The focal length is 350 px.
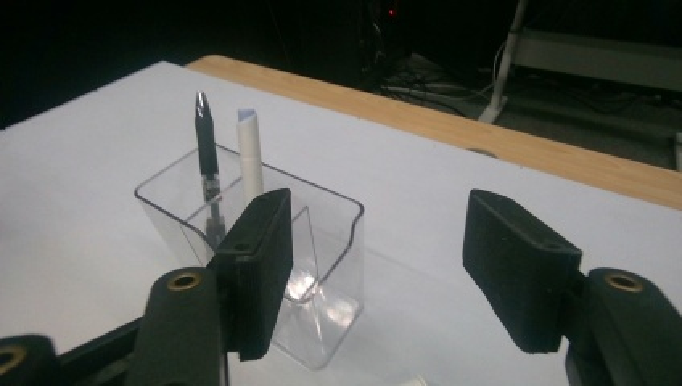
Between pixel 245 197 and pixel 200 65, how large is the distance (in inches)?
20.83

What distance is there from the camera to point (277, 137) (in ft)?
1.403

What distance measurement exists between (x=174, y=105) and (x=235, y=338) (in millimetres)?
504

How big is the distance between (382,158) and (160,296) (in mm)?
339

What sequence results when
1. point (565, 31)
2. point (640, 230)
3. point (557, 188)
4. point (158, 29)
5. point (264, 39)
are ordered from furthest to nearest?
1. point (565, 31)
2. point (264, 39)
3. point (158, 29)
4. point (557, 188)
5. point (640, 230)

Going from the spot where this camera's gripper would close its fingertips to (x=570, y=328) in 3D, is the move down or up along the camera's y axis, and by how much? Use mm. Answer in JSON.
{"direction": "down", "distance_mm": 19}

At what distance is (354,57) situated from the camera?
1.665m

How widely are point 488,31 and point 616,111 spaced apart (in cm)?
77.2

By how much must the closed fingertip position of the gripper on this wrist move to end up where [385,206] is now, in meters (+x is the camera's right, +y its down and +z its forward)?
(0.033, 0.007, 0.220)

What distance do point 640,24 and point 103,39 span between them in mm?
2057

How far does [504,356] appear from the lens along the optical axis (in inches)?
8.90

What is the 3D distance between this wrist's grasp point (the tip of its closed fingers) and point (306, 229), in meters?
0.124

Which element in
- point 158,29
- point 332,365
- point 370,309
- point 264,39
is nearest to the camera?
point 332,365

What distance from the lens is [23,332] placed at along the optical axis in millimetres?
252

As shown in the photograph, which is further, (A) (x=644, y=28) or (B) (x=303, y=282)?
(A) (x=644, y=28)

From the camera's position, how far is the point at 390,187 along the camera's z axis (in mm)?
352

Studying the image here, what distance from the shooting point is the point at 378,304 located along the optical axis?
10.14 inches

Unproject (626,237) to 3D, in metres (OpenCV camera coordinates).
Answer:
(0.243, 0.038, 0.295)

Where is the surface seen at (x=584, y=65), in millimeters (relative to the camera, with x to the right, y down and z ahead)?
(995, -521, 1415)

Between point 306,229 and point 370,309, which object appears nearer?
point 306,229

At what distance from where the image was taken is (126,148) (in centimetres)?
42.3

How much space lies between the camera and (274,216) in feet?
0.280

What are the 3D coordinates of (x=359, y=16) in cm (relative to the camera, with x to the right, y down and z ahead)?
(8.4, -79.5, 157.4)

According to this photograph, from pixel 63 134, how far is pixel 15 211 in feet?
0.481

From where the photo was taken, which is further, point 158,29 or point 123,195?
point 158,29

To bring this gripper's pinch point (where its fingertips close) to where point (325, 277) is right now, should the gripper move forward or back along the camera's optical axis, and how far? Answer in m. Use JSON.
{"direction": "forward", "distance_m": 0.060}

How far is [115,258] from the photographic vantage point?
299 mm
